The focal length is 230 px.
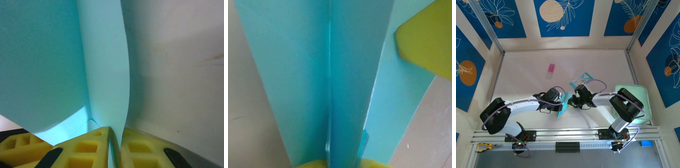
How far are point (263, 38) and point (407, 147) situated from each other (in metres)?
0.100

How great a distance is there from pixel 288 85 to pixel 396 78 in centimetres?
5.4

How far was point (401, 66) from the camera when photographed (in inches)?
4.58

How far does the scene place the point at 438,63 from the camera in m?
0.085

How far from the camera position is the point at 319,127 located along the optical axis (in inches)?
4.07

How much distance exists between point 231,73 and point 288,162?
4.8cm

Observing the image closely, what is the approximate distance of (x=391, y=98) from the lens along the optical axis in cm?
11.9

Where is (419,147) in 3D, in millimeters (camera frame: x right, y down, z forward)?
(48, 39, 138)

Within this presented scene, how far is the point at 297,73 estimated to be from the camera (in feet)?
0.317

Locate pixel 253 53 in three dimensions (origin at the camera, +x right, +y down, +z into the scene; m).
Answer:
(-0.036, -0.013, 0.094)

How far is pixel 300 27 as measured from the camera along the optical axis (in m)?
0.094

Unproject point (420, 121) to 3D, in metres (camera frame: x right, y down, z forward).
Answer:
(0.048, 0.023, 0.135)

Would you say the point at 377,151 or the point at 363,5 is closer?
the point at 363,5

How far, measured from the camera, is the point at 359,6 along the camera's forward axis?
9.1cm

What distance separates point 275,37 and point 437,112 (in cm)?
10.5

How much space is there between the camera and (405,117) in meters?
0.129

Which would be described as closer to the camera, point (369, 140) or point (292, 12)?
point (292, 12)

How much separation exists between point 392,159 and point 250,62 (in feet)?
0.304

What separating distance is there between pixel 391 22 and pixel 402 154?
0.250 ft

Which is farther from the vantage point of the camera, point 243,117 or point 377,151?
point 377,151

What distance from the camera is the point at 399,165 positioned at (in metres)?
0.134
